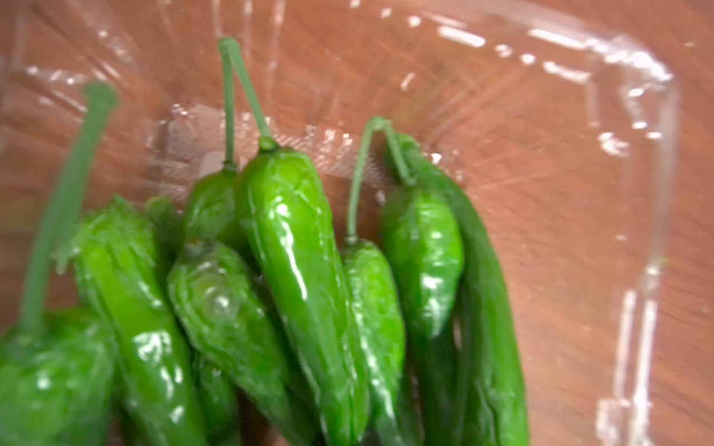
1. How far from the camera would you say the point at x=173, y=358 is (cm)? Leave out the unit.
8.9
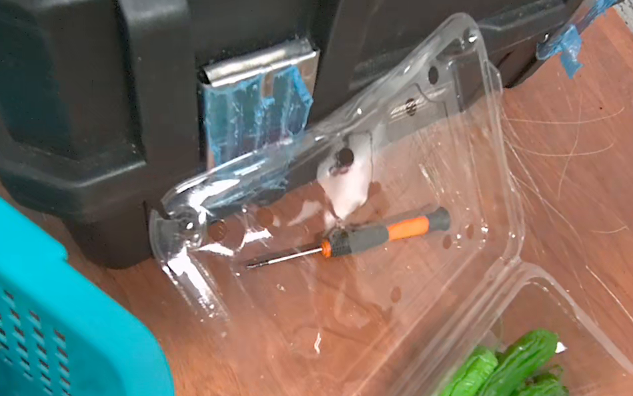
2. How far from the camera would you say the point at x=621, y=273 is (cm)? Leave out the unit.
33.8
